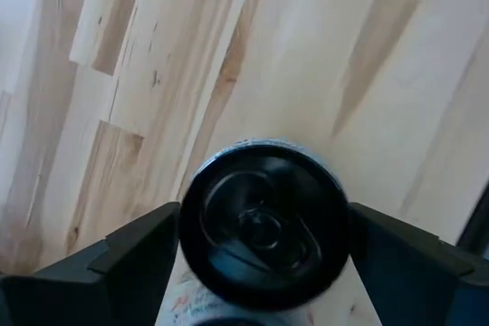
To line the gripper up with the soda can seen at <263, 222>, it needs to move 2 mm left.
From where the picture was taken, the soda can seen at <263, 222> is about 102 mm away.
